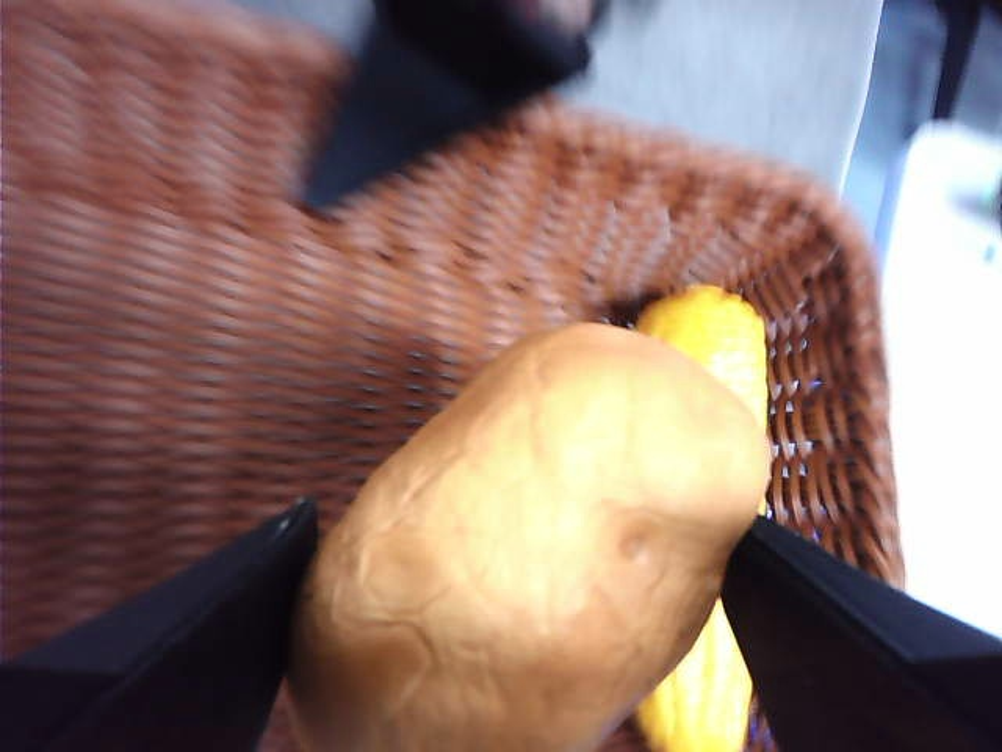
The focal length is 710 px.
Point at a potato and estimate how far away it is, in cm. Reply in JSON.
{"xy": [540, 541], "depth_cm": 9.8}
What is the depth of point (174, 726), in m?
0.091
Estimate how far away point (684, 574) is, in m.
0.107
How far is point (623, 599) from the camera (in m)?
0.101
